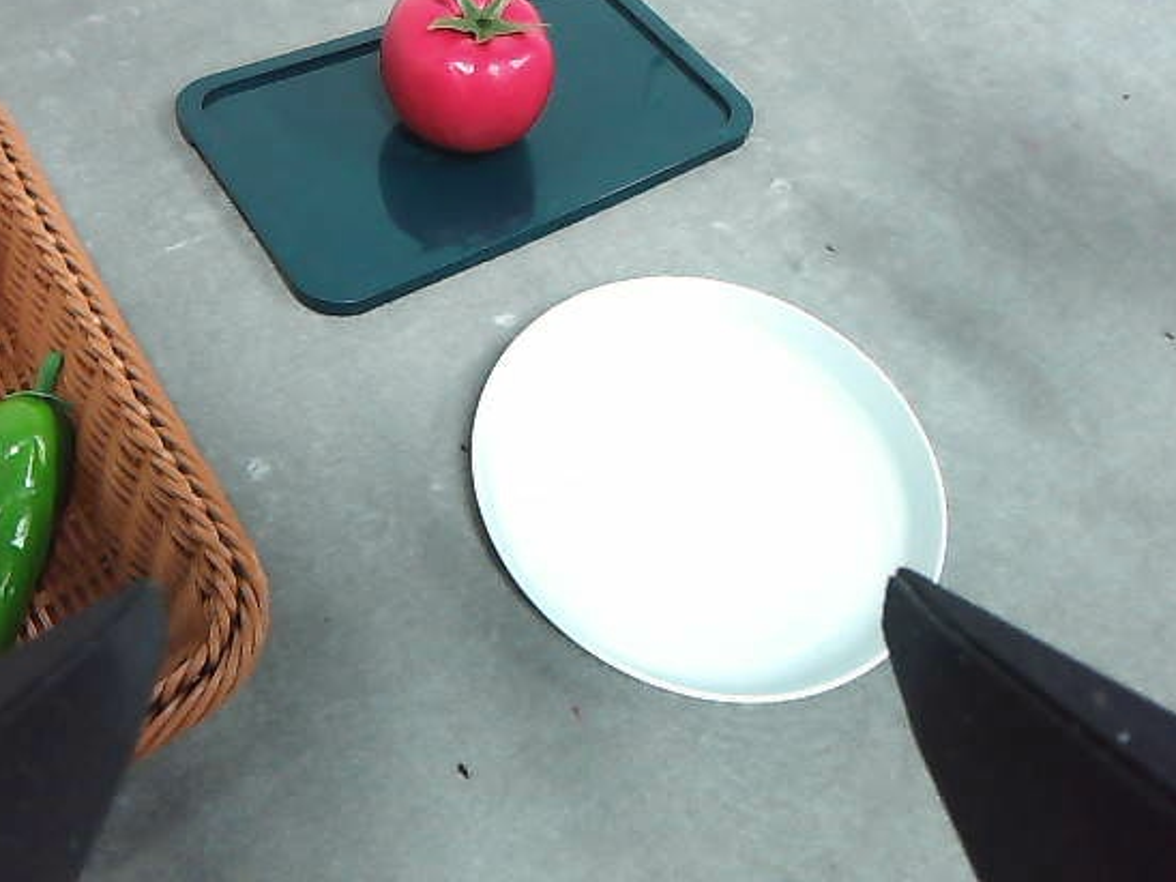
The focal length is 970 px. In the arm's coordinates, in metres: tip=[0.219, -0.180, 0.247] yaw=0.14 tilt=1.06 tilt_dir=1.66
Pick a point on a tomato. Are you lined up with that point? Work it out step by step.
Tomato: pixel (466, 61)
Spot straight below the gripper: below the image
Offset right in the image ≈ -0.016 m
Offset up in the image ≈ 0.329 m
Image right, in the arm's axes = (cos(yaw), sin(yaw)) = (cos(0.14), sin(0.14)) = (0.990, 0.140)
Image up, in the arm's axes = (-sin(yaw), cos(yaw)) = (-0.140, 0.990)
Move = offset right × image right + offset up × image up = -0.016 × (0.990, 0.140) + 0.329 × (-0.140, 0.990) = (-0.062, 0.323) m
Target = tip + move = (0.219, -0.180) + (-0.062, 0.323) = (0.157, 0.143) m
Length of the move = √((-0.062)² + 0.323²) = 0.329 m
Lined up (within 0.02 m)? 0.329 ≥ 0.02, so no
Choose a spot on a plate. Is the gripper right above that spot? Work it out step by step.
Plate: pixel (707, 475)
Spot straight below the gripper: below the image
Offset right in the image ≈ 0.089 m
Offset up in the image ≈ 0.162 m
Image right, in the arm's axes = (cos(yaw), sin(yaw)) = (cos(0.14), sin(0.14)) = (0.990, 0.140)
Image up, in the arm's axes = (-sin(yaw), cos(yaw)) = (-0.140, 0.990)
Move = offset right × image right + offset up × image up = 0.089 × (0.990, 0.140) + 0.162 × (-0.140, 0.990) = (0.065, 0.173) m
Target = tip + move = (0.219, -0.180) + (0.065, 0.173) = (0.284, -0.007) m
Length of the move = √(0.065² + 0.173²) = 0.185 m
Lined up (within 0.02 m)? 0.185 ≥ 0.02, so no
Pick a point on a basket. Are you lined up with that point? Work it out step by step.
Basket: pixel (151, 498)
Spot straight below the gripper: below the image
Offset right in the image ≈ -0.107 m
Offset up in the image ≈ 0.111 m
Image right, in the arm's axes = (cos(yaw), sin(yaw)) = (cos(0.14), sin(0.14)) = (0.990, 0.140)
Image up, in the arm's axes = (-sin(yaw), cos(yaw)) = (-0.140, 0.990)
Move = offset right × image right + offset up × image up = -0.107 × (0.990, 0.140) + 0.111 × (-0.140, 0.990) = (-0.121, 0.095) m
Target = tip + move = (0.219, -0.180) + (-0.121, 0.095) = (0.098, -0.085) m
Length of the move = √((-0.121)² + 0.095²) = 0.154 m
Lined up (within 0.02 m)? 0.154 ≥ 0.02, so no
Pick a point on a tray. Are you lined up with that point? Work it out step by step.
Tray: pixel (621, 110)
Spot straight below the gripper: below the image
Offset right in the image ≈ 0.066 m
Offset up in the image ≈ 0.382 m
Image right, in the arm's axes = (cos(yaw), sin(yaw)) = (cos(0.14), sin(0.14)) = (0.990, 0.140)
Image up, in the arm's axes = (-sin(yaw), cos(yaw)) = (-0.140, 0.990)
Move = offset right × image right + offset up × image up = 0.066 × (0.990, 0.140) + 0.382 × (-0.140, 0.990) = (0.012, 0.387) m
Target = tip + move = (0.219, -0.180) + (0.012, 0.387) = (0.231, 0.207) m
Length of the move = √(0.012² + 0.387²) = 0.387 m
Lined up (within 0.02 m)? 0.387 ≥ 0.02, so no
